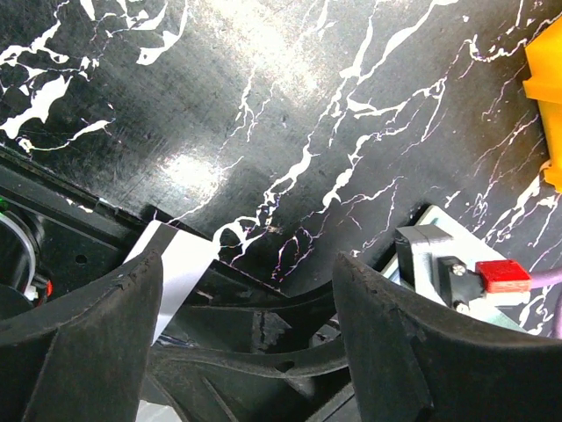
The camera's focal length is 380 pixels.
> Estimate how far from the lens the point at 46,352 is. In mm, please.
Approximately 64 millimetres.
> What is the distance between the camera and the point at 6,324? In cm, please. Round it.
About 7 centimetres from the camera.
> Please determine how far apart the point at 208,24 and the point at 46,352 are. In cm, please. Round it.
approx 16 centimetres
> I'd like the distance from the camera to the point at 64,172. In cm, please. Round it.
That's 18 centimetres.
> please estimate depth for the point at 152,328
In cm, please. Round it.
About 13 centimetres from the camera.
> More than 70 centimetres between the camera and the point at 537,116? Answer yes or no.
no
